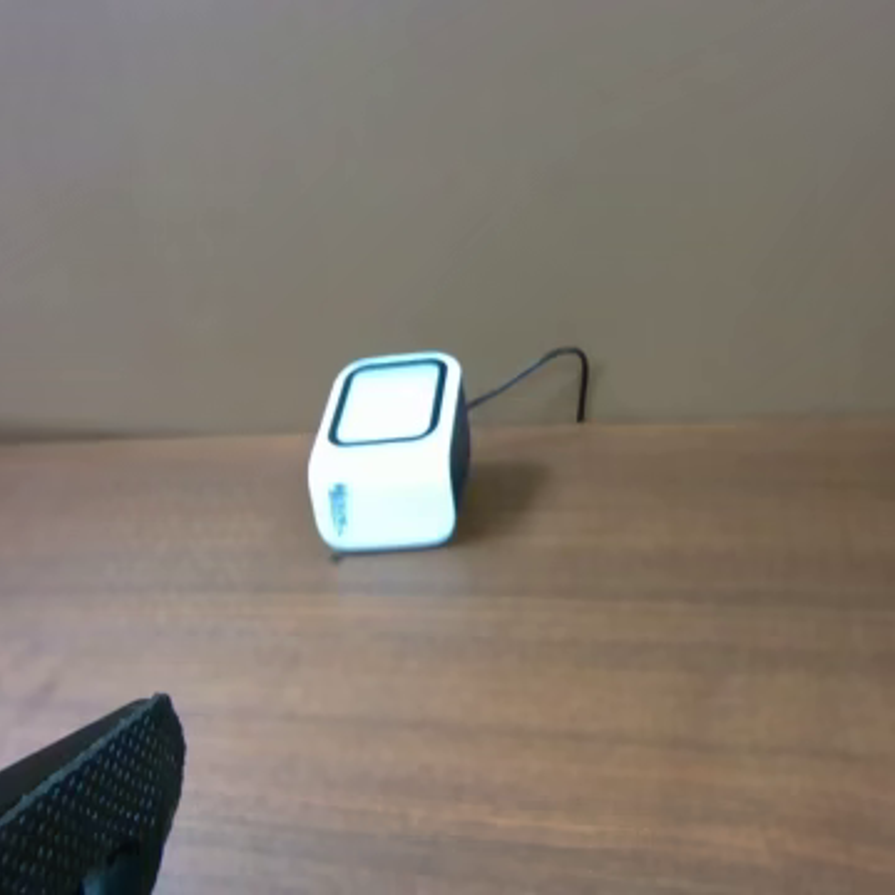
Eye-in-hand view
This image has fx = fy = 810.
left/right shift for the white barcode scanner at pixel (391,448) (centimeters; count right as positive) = -11.0
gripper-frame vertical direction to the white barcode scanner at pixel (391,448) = down
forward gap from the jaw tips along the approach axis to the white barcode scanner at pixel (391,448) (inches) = 14.6
